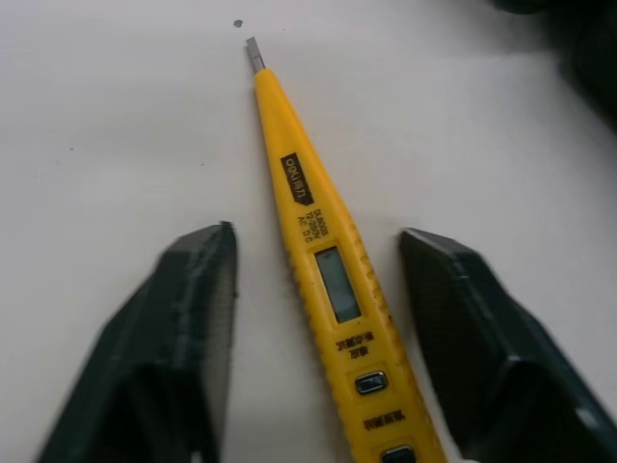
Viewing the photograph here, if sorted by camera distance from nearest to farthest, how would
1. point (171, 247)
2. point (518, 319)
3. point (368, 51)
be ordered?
point (518, 319), point (171, 247), point (368, 51)

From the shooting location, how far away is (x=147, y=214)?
10.5 centimetres

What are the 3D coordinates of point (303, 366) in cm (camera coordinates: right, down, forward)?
(-0.1, 3.2, 8.9)

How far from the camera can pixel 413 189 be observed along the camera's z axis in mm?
106

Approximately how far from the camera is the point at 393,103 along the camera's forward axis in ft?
0.382

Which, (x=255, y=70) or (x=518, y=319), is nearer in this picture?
(x=518, y=319)

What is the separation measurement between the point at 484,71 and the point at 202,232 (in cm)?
10.1

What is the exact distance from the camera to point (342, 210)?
0.311 ft

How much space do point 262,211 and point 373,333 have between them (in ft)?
0.144

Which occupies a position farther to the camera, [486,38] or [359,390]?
[486,38]

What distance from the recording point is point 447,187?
0.348ft

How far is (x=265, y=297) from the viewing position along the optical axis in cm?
9.6

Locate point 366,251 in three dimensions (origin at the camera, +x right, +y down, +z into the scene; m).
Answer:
(0.015, 0.005, 0.099)

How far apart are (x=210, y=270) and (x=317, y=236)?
0.089 feet

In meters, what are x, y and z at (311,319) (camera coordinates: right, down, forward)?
(0.001, 0.021, 0.089)

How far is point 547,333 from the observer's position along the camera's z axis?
63 millimetres

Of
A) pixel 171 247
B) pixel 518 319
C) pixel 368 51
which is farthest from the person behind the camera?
pixel 368 51

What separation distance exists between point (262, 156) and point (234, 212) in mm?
19

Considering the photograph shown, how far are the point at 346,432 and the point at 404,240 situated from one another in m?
0.047

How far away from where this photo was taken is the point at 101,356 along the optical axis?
0.063 metres

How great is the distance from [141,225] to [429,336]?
0.262 feet

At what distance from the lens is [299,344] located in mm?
91

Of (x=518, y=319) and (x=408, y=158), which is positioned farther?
(x=408, y=158)
